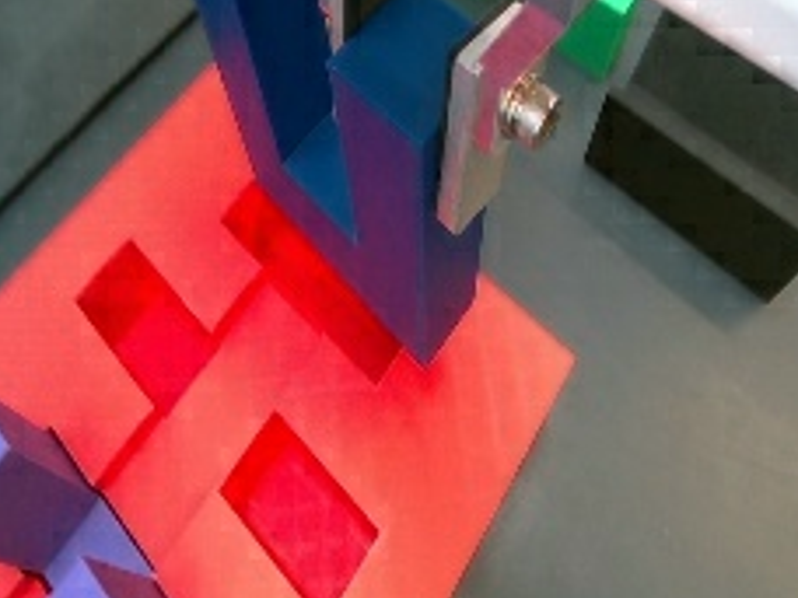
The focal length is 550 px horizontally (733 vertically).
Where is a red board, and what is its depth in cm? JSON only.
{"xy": [313, 498], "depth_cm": 26.7}
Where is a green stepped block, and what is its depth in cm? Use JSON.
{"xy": [596, 43], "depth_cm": 35.6}
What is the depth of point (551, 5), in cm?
10.7
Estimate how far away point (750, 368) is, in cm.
29.3
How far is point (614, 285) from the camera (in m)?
0.314
